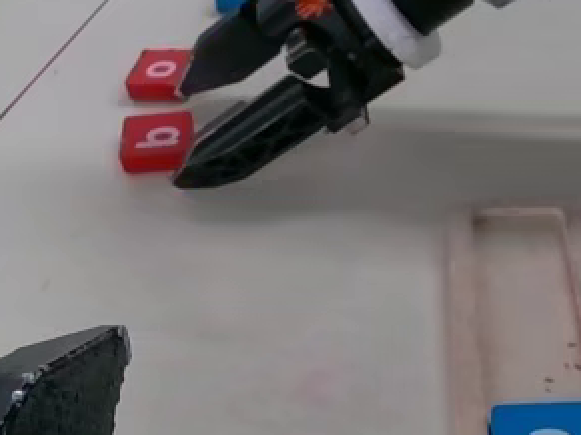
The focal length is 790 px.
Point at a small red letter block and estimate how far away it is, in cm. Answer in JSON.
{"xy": [155, 143], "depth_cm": 31.8}
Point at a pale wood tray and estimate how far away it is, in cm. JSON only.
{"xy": [541, 317], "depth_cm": 25.1}
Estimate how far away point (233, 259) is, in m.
0.281
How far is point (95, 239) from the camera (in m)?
0.294
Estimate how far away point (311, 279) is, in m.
0.271
